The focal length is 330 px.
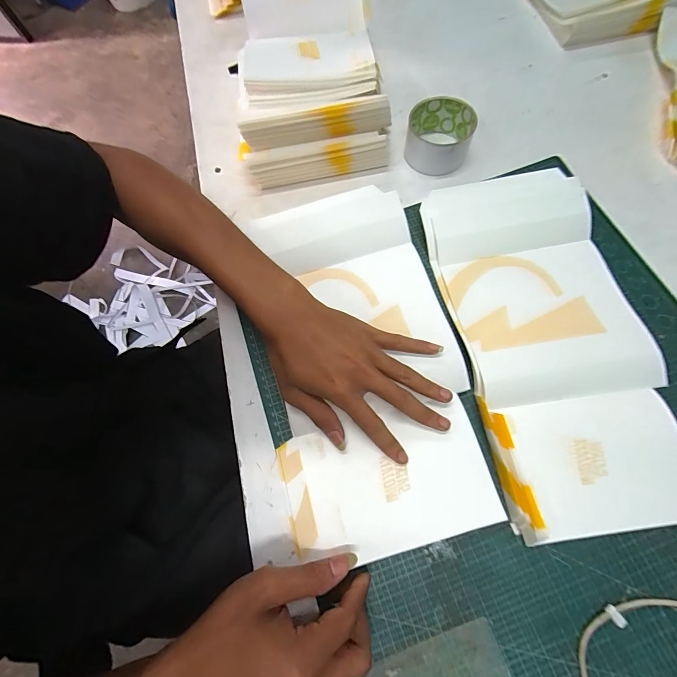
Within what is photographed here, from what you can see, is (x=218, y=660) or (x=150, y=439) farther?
(x=150, y=439)

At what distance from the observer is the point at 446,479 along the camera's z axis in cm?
29.6

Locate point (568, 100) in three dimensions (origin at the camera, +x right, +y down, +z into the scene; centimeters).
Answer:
(33.8, -35.0, 48.9)

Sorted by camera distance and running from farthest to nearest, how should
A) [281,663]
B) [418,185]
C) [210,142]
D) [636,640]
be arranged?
[210,142] > [418,185] > [636,640] > [281,663]

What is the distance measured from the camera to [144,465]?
0.392m

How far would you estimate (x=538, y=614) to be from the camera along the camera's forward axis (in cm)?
27.1

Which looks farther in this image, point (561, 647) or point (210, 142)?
point (210, 142)

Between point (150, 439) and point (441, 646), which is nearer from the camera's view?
point (441, 646)

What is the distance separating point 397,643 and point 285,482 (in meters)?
0.153

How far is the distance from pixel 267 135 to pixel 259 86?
6.6 cm

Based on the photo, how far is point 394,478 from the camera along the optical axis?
0.980ft

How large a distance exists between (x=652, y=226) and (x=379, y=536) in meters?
0.470

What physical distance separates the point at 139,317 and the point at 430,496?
3.851 feet

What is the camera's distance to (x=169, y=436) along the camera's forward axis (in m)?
0.416

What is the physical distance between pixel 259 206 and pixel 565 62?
20.40 inches

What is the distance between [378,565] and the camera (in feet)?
0.939

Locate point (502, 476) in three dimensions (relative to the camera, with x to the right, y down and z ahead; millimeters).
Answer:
(145, 122, 294)

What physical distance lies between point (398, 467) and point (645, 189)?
466mm

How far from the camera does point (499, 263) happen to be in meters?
0.383

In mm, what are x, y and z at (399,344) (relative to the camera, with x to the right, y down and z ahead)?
(58, 6, 314)

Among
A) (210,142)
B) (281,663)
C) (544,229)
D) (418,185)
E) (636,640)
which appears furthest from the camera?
(210,142)

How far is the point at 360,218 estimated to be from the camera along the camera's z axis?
37.0 cm

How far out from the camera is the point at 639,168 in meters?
0.436
